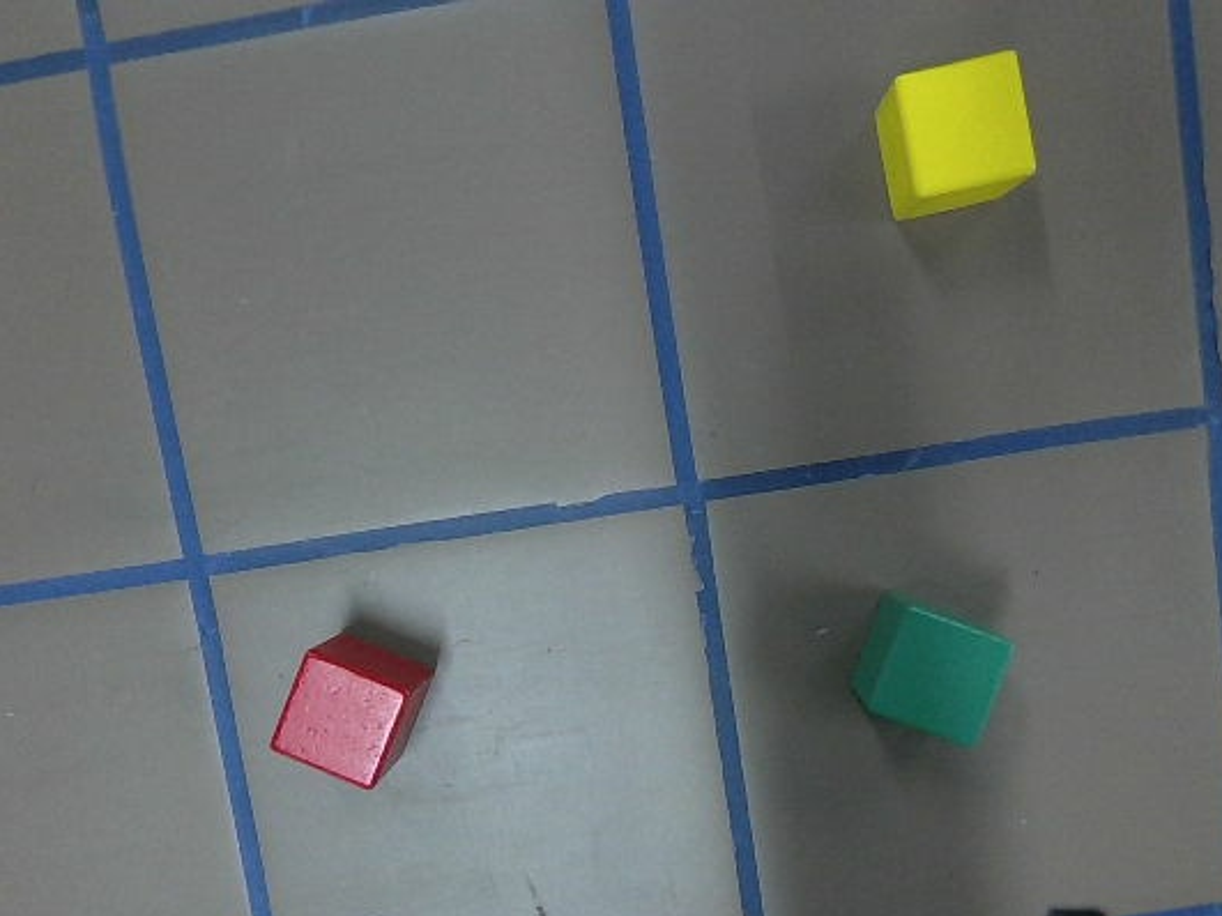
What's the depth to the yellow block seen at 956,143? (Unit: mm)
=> 432 mm
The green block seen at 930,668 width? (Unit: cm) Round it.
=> 6 cm
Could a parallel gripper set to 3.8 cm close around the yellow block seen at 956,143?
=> no
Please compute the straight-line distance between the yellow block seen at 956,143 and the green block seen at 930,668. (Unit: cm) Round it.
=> 22 cm
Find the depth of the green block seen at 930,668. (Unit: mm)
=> 454 mm
